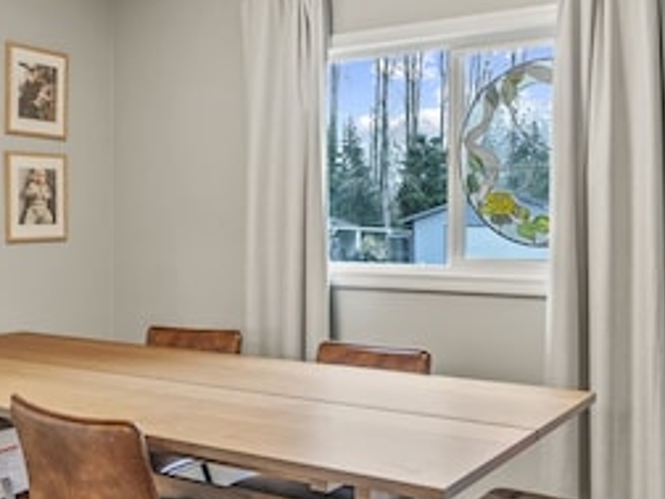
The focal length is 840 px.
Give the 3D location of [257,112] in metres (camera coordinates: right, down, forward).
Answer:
(-0.32, -0.60, 3.65)

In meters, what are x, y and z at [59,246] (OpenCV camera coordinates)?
(-1.30, -0.01, 4.07)

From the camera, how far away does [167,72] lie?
13.4ft

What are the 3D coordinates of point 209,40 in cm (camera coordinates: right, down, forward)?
(-57, -98, 395)

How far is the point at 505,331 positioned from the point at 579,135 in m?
0.78

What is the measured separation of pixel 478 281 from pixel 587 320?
18.4 inches

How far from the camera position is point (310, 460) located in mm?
1747

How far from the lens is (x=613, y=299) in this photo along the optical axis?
2.78 m

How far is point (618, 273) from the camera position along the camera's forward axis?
2789mm

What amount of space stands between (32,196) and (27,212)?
78 mm

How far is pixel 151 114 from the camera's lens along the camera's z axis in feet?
13.7

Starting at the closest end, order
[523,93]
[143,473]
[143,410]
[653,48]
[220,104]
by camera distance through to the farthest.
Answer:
[143,473]
[143,410]
[653,48]
[523,93]
[220,104]

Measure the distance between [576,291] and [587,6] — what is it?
97 cm

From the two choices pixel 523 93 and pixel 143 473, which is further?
pixel 523 93

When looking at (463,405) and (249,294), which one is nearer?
(463,405)

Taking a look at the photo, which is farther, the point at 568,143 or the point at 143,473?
the point at 568,143

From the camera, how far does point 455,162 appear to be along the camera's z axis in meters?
3.34

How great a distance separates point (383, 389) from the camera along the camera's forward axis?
97.0 inches

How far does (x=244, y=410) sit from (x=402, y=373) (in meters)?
0.75

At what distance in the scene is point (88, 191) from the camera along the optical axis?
421 centimetres

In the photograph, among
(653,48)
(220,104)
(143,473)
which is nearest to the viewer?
(143,473)

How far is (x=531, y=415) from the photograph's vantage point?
2115 mm

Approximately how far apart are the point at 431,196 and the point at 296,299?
2.33 feet
